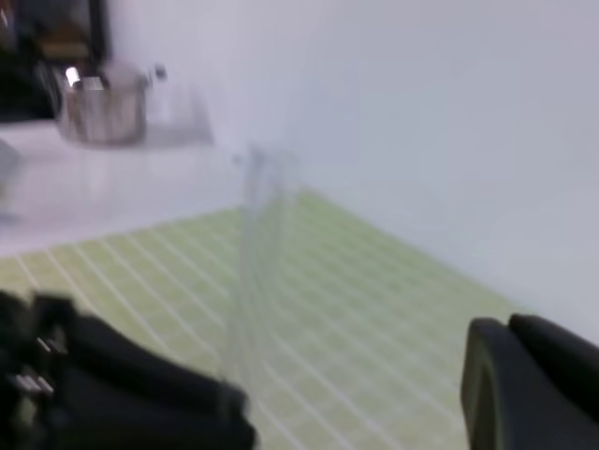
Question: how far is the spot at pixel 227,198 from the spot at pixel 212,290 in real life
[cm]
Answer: approximately 31.0 centimetres

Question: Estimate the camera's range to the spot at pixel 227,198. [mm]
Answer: approximately 1017 millimetres

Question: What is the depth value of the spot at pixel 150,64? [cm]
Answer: approximately 144.3 centimetres

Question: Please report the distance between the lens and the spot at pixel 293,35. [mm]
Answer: approximately 1020 millimetres

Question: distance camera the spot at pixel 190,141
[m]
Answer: approximately 1.279 metres

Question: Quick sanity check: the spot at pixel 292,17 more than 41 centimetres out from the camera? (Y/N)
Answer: Y

